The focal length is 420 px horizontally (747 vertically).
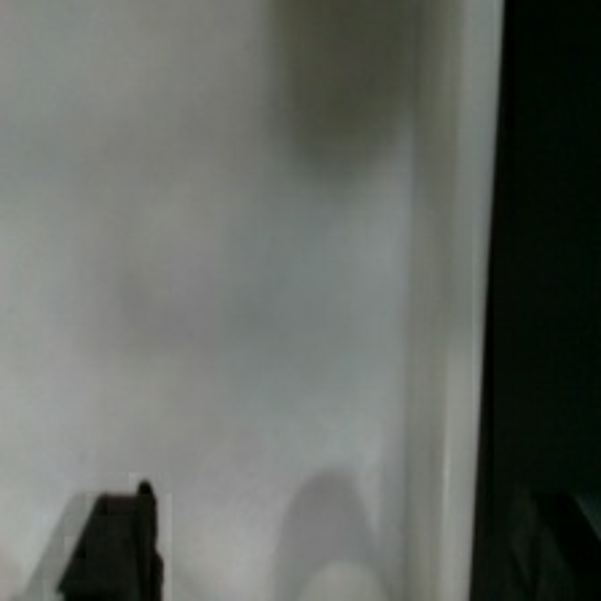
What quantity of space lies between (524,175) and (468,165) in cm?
1.6

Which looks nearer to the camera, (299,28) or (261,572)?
(299,28)

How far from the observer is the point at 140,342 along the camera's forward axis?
10.9 cm

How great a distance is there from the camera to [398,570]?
0.409ft

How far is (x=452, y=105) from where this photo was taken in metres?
0.106

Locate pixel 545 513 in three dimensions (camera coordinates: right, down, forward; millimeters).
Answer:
(42, 21, 74)

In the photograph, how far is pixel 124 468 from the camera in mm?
114

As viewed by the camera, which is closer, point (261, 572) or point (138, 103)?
point (138, 103)

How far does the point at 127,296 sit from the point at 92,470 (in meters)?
0.030

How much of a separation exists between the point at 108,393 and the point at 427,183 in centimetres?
8.8

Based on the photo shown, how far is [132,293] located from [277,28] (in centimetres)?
5.1

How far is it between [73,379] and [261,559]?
0.057 meters

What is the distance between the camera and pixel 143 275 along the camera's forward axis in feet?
0.348

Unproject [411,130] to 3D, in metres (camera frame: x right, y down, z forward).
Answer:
(0.027, -0.023, 0.105)

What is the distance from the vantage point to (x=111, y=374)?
0.361 feet

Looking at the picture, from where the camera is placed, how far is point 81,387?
11.0 cm

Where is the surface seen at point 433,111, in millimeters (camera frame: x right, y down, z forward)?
(32, -26, 106)

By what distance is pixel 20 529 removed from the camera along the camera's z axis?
11.5cm

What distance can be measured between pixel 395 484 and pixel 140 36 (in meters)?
0.092

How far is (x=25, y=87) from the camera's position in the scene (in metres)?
0.097
